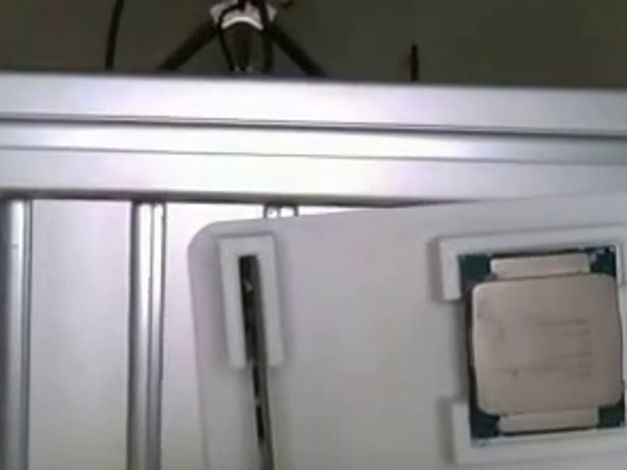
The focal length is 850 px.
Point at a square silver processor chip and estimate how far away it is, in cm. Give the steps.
Position in the image: (546, 333)
Endpoints: (473, 348), (621, 340)
Size in pixels = √((621 - 473)² + (348 - 340)²) = 148 px
Actual size ≈ 4.2 cm
Distance from the camera = focal length × actual size / size in pixels = 850 × 4.2 / 148 = 24.1 cm
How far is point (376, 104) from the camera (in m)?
0.257
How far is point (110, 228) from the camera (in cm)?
25.5
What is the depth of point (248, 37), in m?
0.748
